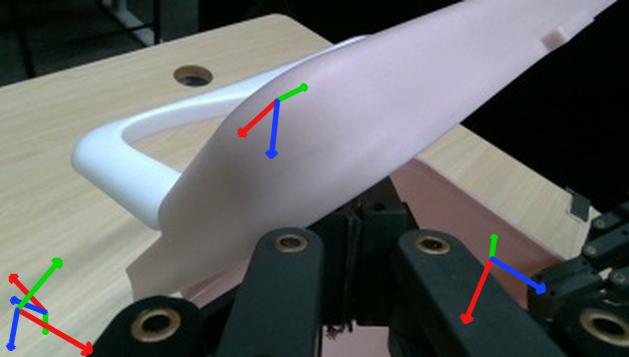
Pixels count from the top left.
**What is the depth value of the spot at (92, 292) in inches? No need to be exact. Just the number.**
12

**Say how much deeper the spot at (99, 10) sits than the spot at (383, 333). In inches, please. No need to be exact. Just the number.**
55

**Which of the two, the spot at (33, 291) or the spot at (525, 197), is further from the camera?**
spot at (525, 197)

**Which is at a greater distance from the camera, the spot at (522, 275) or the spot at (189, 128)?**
spot at (189, 128)

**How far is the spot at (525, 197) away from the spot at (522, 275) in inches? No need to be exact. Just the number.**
10

